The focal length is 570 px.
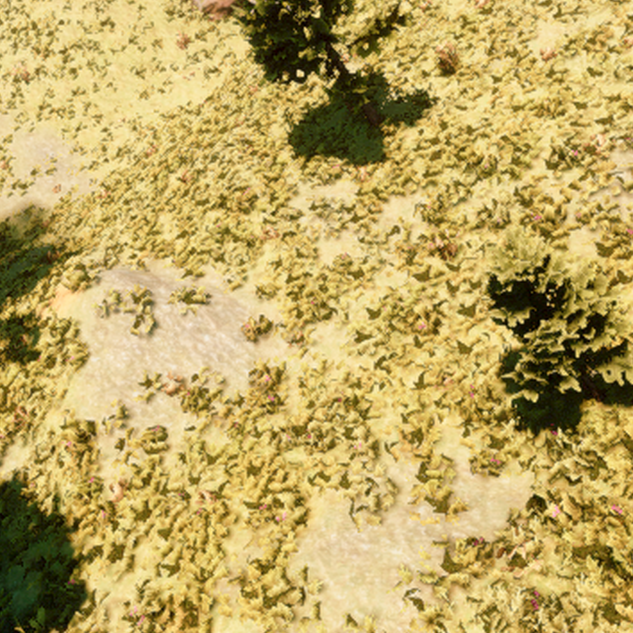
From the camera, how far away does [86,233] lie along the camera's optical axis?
53.9ft

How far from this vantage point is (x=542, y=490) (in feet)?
26.7

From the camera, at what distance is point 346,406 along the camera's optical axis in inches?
426

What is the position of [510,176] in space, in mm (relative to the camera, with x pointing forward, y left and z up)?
(12586, -4112, 3011)

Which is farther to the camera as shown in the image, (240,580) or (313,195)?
(313,195)

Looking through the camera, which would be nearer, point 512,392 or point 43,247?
point 512,392

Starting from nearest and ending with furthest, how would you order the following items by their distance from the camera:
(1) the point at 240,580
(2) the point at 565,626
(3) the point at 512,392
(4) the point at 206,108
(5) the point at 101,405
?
(2) the point at 565,626 → (1) the point at 240,580 → (3) the point at 512,392 → (5) the point at 101,405 → (4) the point at 206,108

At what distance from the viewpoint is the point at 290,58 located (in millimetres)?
13098

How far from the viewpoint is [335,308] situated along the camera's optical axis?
12244mm

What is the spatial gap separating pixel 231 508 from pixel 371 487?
7.83 ft

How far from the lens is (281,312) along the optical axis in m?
12.5

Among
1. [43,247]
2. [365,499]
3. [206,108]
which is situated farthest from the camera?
[206,108]

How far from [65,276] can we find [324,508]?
8387 millimetres

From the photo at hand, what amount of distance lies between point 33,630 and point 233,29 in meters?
22.0

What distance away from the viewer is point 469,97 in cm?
1460

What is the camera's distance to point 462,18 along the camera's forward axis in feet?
52.6

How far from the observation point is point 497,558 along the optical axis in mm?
8002

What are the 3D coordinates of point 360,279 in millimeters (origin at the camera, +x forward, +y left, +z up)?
(12492, -913, 797)

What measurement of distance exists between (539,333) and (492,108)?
829 centimetres

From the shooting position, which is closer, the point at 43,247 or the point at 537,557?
the point at 537,557

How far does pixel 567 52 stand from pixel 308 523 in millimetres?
12413

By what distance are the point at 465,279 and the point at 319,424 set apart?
4213 mm

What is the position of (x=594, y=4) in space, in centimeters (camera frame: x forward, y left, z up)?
(1470, -685, 775)
